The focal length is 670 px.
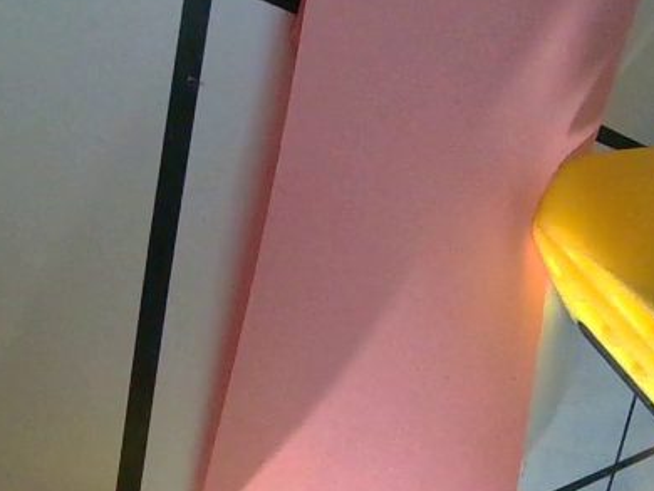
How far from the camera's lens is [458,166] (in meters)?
0.126

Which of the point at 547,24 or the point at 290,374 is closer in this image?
the point at 290,374

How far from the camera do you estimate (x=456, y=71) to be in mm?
120

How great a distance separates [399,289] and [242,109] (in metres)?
0.048

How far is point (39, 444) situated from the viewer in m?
0.073

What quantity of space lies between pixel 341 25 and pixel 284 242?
0.031 m

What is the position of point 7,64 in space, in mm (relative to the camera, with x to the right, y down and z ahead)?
(-32, -18, 64)

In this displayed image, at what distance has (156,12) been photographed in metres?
0.075

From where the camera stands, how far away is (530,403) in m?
0.171

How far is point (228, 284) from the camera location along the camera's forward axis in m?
0.090

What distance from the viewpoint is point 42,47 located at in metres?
0.066

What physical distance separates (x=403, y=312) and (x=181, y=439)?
49 millimetres

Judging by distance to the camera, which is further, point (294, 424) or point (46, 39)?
point (294, 424)

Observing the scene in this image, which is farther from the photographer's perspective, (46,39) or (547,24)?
(547,24)

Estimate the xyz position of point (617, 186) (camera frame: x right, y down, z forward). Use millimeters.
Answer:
(53, -10, 131)

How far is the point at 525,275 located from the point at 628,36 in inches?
2.43

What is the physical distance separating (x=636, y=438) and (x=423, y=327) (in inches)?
6.30

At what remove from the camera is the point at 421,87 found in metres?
0.114

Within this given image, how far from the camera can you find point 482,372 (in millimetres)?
148

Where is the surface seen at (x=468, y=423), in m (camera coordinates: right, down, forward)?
(0.031, 0.039, 0.148)

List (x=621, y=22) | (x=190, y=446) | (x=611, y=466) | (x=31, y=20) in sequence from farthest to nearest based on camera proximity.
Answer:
(x=611, y=466)
(x=621, y=22)
(x=190, y=446)
(x=31, y=20)

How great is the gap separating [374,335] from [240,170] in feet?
0.143

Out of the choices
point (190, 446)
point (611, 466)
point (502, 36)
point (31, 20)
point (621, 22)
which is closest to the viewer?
point (31, 20)
